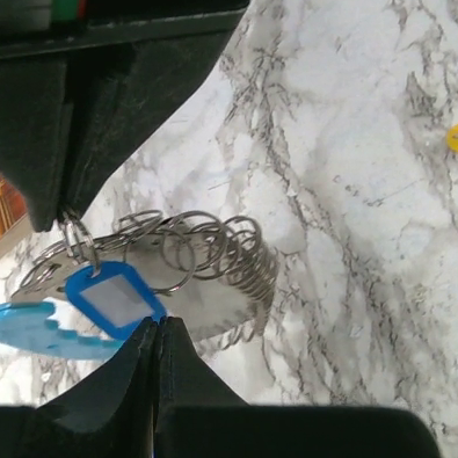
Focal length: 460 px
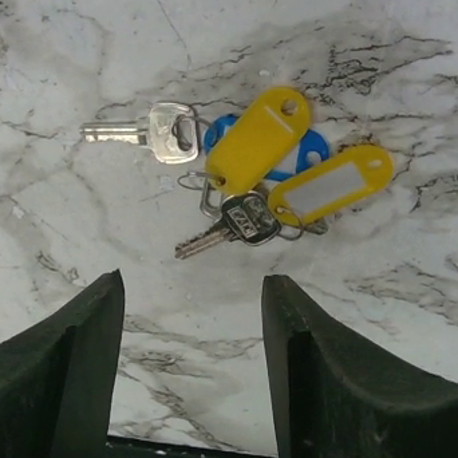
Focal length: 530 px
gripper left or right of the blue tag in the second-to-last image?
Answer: right
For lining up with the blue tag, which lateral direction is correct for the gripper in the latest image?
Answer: right
